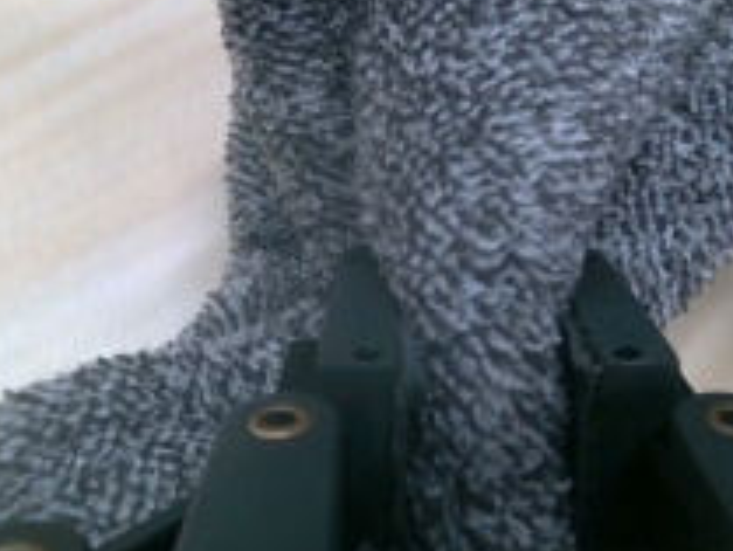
### how far is the shaggy grey microfibre cloth at (527, 131) from the spot at pixel (433, 131) in real life
I need it in mm. Write numbers in words.
eleven millimetres

### What's the distance to the spot at pixel (401, 296) from the camera position? I need it in mm. Write numbers in words.
eighty-nine millimetres

### Determine whether the spot at pixel (433, 131) is positioned farther from the camera than the spot at pixel (19, 219).
nope

### From the viewpoint of this shot, is the spot at pixel (324, 166) under 71 millimetres away?
nope

### the depth at the shaggy grey microfibre cloth at (527, 131)? I need it in mm. Write numbers in words.
eighty-seven millimetres

### depth of the spot at pixel (419, 43)
I need it in mm. Write numbers in words.
ninety millimetres

